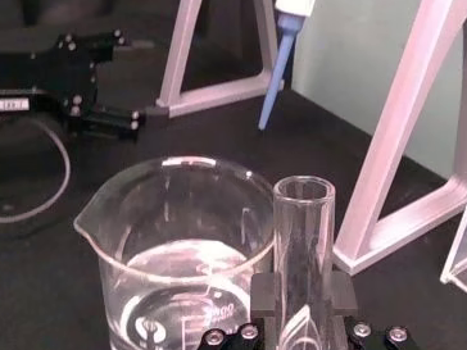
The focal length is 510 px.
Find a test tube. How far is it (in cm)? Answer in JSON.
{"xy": [309, 275], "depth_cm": 14.1}
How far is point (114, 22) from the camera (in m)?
0.803
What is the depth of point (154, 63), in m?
0.683
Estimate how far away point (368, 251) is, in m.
0.387
